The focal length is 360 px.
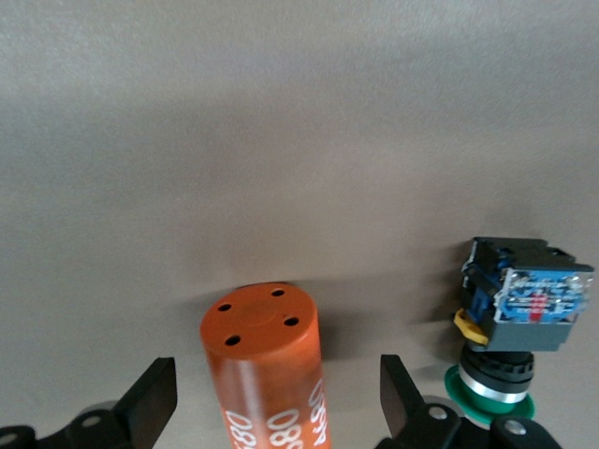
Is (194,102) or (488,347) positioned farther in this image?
(488,347)

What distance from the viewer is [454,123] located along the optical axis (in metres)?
0.135

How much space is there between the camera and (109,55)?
0.389 ft

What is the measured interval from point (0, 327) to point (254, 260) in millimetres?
117

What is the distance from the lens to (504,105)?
0.437ft

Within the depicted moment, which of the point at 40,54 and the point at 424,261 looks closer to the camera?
the point at 40,54

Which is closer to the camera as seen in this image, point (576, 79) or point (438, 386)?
point (576, 79)

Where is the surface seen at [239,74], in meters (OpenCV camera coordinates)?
(-0.022, -0.053, 0.123)

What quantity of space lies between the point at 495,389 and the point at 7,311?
0.214 meters

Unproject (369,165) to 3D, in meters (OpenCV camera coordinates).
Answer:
(0.026, -0.024, 0.139)

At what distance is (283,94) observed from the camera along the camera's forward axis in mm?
127

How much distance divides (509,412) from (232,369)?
0.413 ft

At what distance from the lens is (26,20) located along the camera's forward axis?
4.46 inches

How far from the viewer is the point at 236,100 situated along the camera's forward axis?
127 millimetres

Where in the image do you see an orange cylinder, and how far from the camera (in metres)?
[271, 365], 0.126 metres

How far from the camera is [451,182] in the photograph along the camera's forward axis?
144 millimetres

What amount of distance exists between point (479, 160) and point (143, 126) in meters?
0.127

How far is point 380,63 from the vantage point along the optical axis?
125mm
